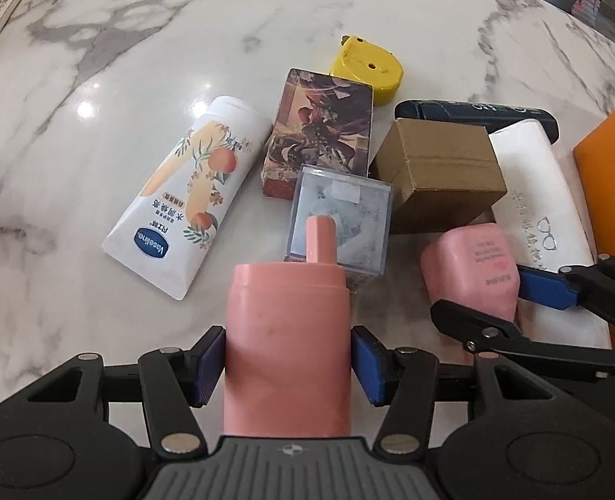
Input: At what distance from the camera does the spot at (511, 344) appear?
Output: 12.4 cm
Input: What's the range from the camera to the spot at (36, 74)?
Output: 21.9 cm
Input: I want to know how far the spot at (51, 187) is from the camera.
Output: 19.4 cm
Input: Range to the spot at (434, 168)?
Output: 16.6 cm
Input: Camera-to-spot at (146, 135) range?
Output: 21.4 cm
